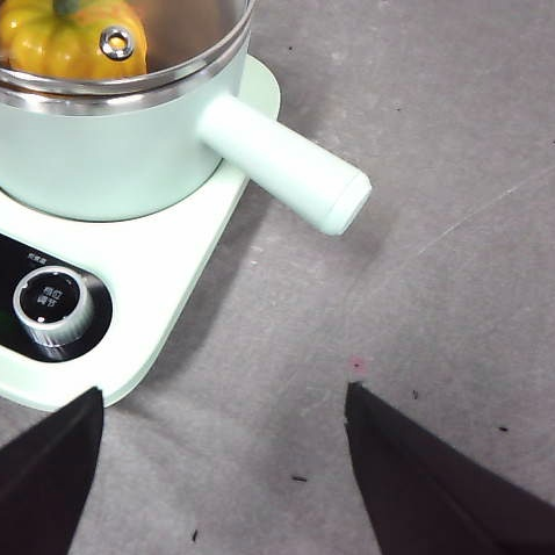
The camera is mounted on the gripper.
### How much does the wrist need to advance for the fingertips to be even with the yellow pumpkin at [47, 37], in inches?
7.6

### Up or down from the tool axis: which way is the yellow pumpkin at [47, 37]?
up

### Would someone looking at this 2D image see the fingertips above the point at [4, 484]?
yes

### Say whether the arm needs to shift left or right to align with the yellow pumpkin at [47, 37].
left

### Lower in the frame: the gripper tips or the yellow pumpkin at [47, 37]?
the gripper tips

